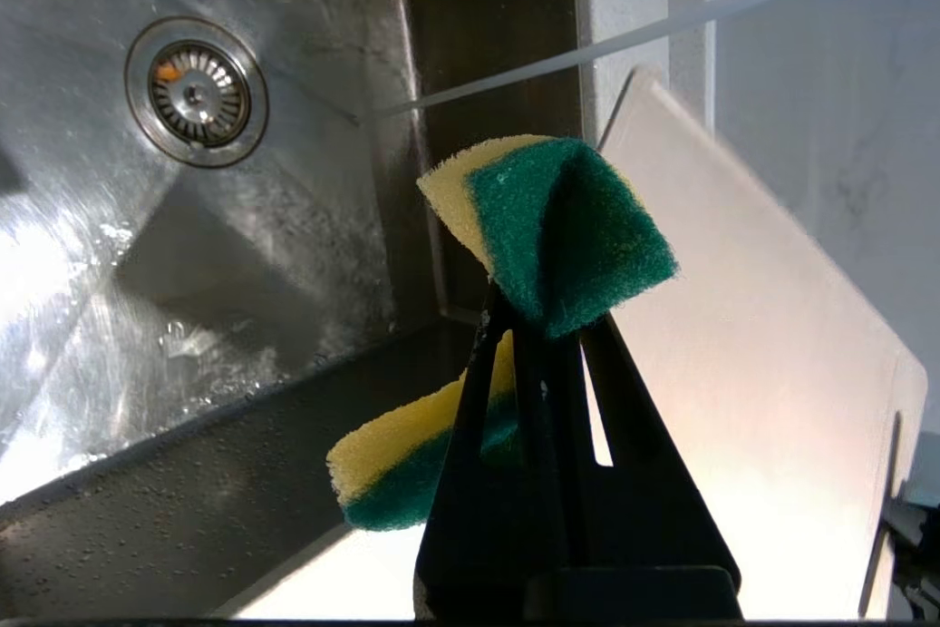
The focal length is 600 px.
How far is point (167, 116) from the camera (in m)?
0.469
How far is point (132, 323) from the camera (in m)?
0.462
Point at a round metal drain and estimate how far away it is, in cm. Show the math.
Location: (195, 88)
Opposite edges: (196, 19), (196, 164)
Size in the image = 164 - 19 = 145 px
Actual size ~ 11.6 cm
Distance = focal length * actual size / size in the image = 600 * 11.6 / 145 = 48.0 cm
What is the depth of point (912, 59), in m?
0.530
